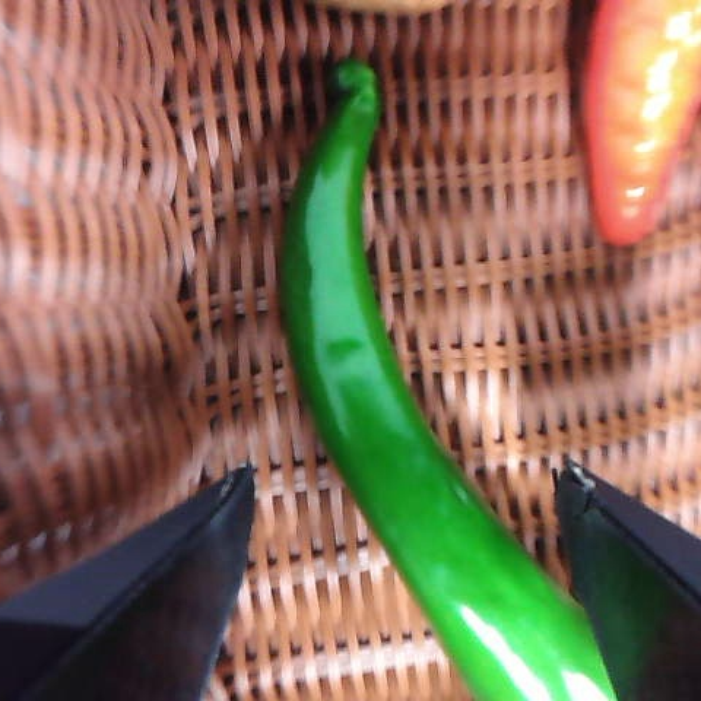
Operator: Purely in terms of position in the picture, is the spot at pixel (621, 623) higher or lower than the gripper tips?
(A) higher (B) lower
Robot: B
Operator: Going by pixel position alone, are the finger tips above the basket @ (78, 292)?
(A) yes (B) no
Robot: B
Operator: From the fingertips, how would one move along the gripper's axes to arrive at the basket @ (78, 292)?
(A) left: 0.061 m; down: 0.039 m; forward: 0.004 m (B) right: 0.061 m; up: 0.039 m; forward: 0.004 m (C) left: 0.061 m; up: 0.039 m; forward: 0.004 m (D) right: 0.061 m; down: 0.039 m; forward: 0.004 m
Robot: C
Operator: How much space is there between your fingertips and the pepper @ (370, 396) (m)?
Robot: 0.019 m.
